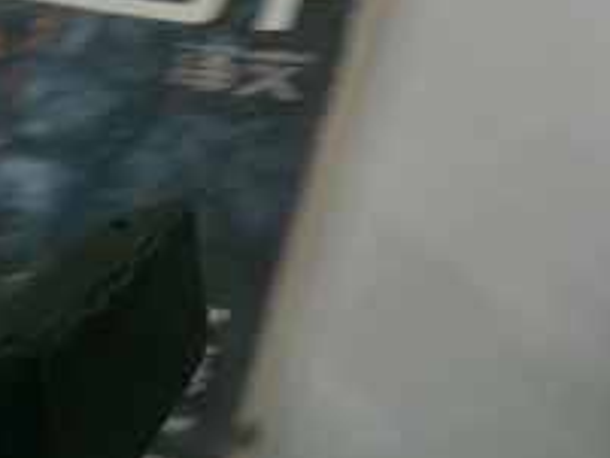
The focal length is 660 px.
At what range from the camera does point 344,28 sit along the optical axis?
13.4 cm

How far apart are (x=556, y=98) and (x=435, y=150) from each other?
2.8cm

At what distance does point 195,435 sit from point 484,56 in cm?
9.2

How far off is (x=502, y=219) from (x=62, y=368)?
82 millimetres

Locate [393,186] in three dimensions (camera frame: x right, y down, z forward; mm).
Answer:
(17, -8, 128)

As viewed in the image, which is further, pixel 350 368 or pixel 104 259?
pixel 350 368

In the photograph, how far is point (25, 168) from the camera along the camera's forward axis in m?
0.140

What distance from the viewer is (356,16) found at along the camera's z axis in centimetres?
14.6

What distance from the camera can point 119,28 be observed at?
149 mm

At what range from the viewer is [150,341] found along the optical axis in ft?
0.263

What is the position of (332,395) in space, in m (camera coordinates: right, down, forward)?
(0.005, 0.028, 0.116)

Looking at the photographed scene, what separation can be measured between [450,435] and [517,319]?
23 mm

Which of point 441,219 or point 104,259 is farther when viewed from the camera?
point 441,219

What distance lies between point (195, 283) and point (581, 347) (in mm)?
66

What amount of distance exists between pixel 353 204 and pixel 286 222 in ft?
0.049

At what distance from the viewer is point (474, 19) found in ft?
0.457

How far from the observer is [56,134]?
141 mm

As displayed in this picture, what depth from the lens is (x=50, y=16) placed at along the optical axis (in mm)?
155

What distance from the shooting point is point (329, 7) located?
0.451 ft

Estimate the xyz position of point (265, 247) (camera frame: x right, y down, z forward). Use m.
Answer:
(-0.006, 0.003, 0.121)
